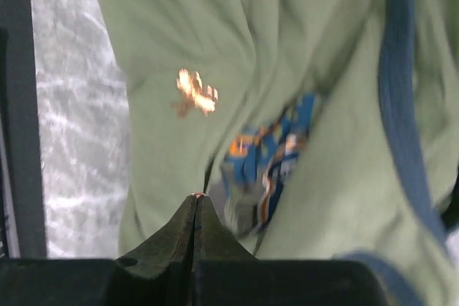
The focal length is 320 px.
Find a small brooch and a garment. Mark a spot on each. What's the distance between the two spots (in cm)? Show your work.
Small brooch: pixel (199, 96), depth ≈ 19.4 cm
Garment: pixel (274, 40), depth ≈ 17.9 cm
Offset across the image ≈ 5.2 cm
Depth offset = 19.4 - 17.9 = 1.5 cm
Straight-line distance = sqrt(offset across the image^2 + depth offset^2) = sqrt(5.2^2 + 1.5^2) = 5.4 cm
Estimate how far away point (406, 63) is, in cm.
16.9
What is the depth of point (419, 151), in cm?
17.0
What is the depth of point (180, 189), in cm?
21.0
